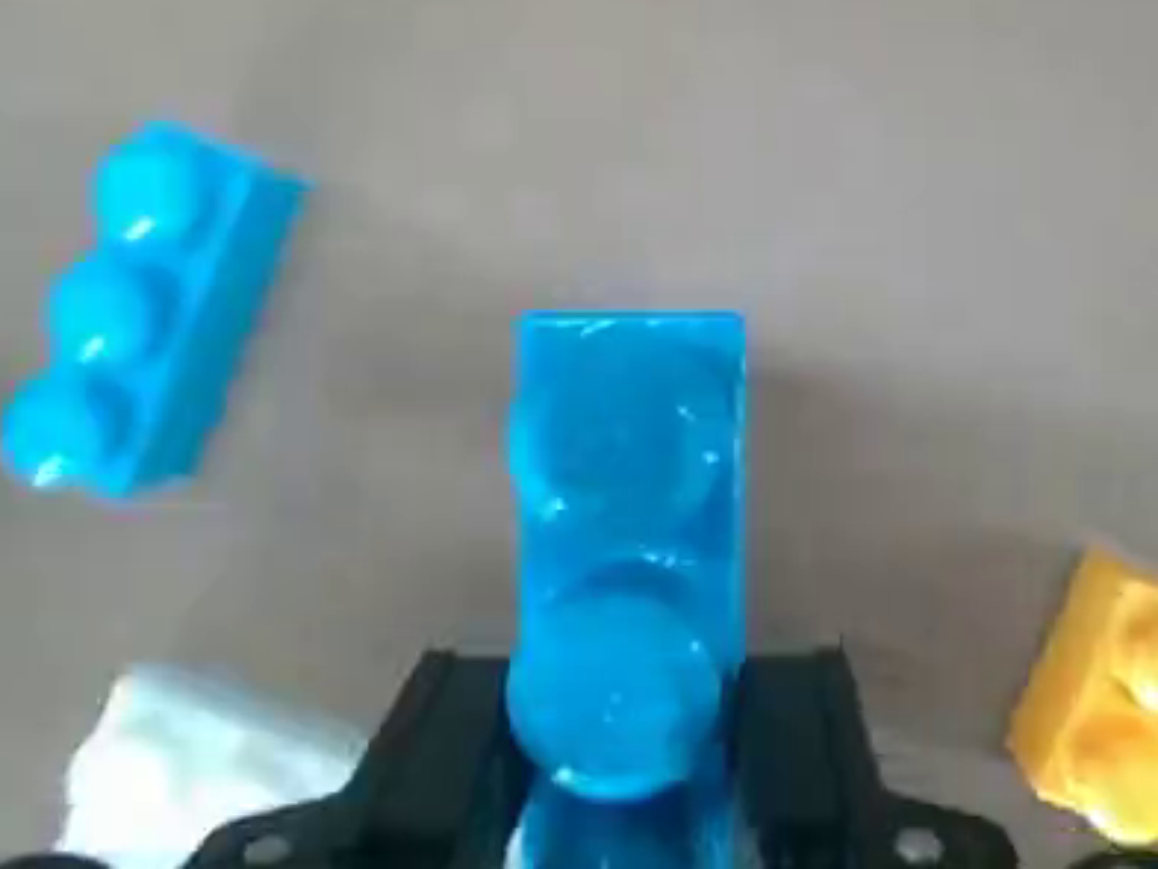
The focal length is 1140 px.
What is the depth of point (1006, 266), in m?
0.326
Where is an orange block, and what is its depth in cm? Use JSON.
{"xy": [1141, 664], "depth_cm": 27.8}
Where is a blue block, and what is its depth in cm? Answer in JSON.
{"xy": [151, 316], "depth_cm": 28.3}
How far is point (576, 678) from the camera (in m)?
0.120
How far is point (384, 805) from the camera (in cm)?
10.8
